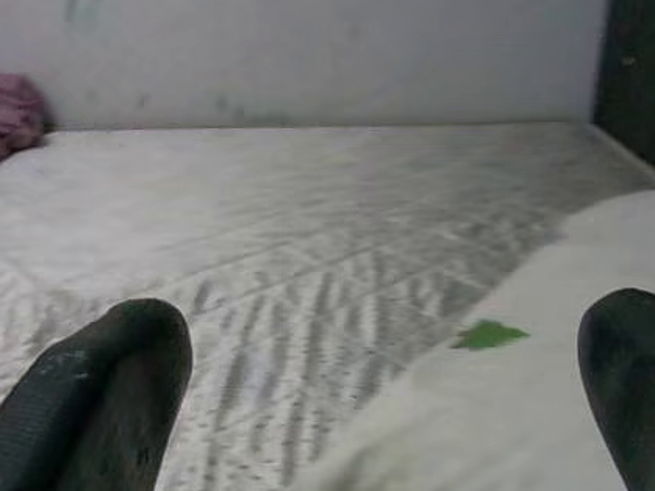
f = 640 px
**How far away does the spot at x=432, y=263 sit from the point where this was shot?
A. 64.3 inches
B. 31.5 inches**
B

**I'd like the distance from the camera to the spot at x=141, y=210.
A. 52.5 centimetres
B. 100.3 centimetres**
B

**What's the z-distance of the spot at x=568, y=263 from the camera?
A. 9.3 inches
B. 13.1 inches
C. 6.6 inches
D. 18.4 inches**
D

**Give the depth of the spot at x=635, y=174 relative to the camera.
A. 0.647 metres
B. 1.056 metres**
B

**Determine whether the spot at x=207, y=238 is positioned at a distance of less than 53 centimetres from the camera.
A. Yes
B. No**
B

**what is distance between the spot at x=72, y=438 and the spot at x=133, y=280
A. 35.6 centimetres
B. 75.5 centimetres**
B

